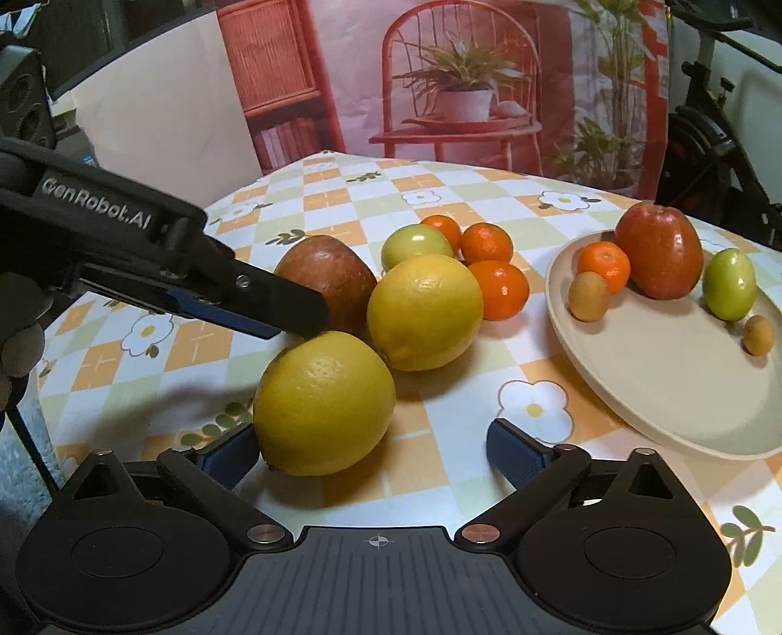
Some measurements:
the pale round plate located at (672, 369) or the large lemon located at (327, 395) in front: The large lemon
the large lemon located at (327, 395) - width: 5.3 cm
